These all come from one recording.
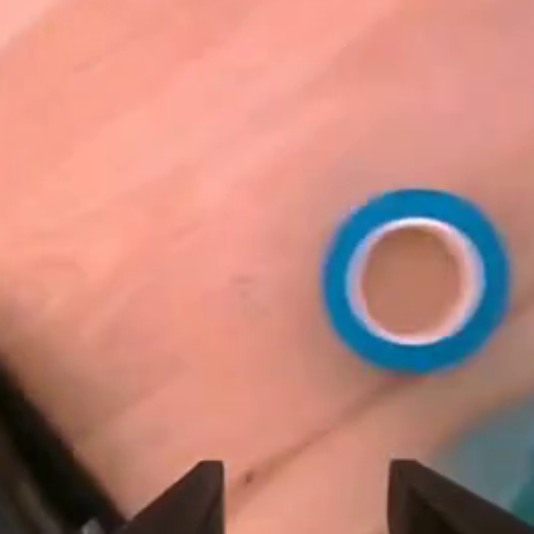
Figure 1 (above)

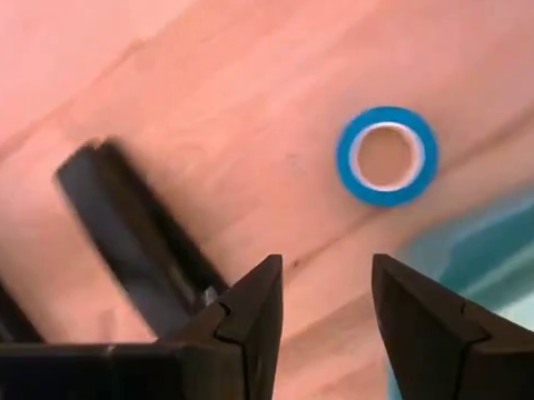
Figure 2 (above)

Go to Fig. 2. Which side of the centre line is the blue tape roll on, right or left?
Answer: right
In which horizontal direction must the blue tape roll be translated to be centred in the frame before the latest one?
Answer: left
